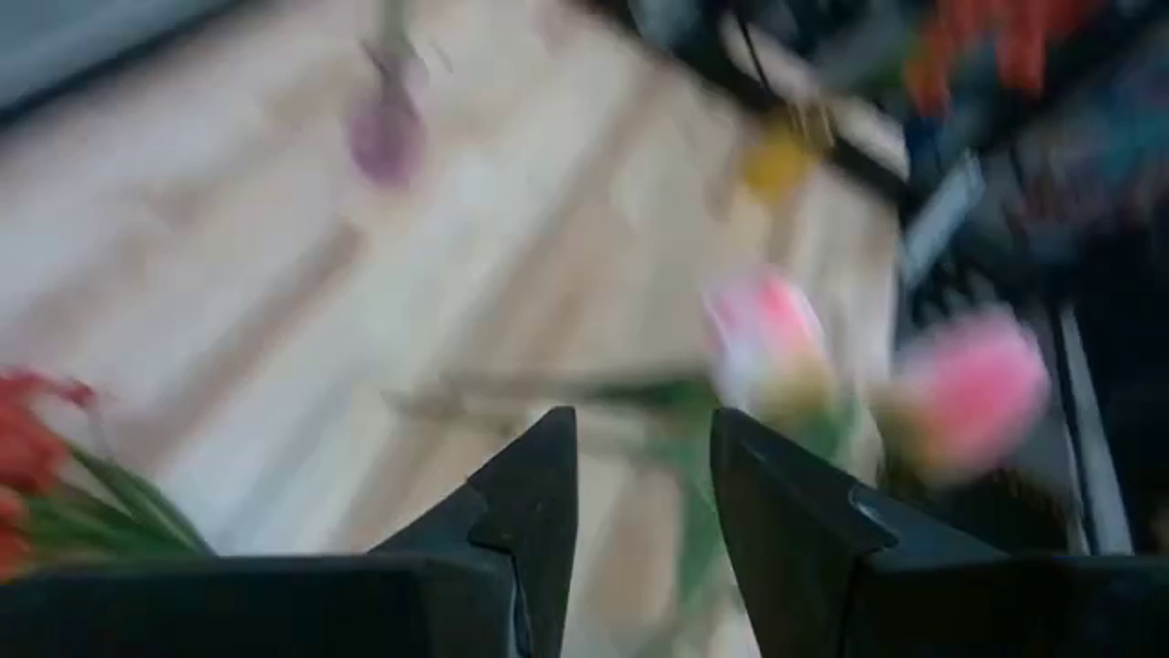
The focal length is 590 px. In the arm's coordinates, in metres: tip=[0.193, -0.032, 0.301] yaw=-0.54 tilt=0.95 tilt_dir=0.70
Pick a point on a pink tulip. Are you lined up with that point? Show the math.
Pink tulip: pixel (959, 404)
Going straight down, the gripper lands at: (396, 605)
Offset right in the image ≈ 0.112 m
Offset up in the image ≈ 0.030 m
Image right, in the arm's axes = (cos(yaw), sin(yaw)) = (cos(-0.54), sin(-0.54)) = (0.858, -0.514)
Image up, in the arm's axes = (-sin(yaw), cos(yaw)) = (0.514, 0.858)
Move = offset right × image right + offset up × image up = 0.112 × (0.858, -0.514) + 0.030 × (0.514, 0.858) = (0.112, -0.032) m
Target = tip + move = (0.193, -0.032) + (0.112, -0.032) = (0.305, -0.064) m
Distance to move = √(0.112² + (-0.032)²) = 0.116 m
Lined up (within 0.02 m)? 0.116 ≥ 0.02, so no
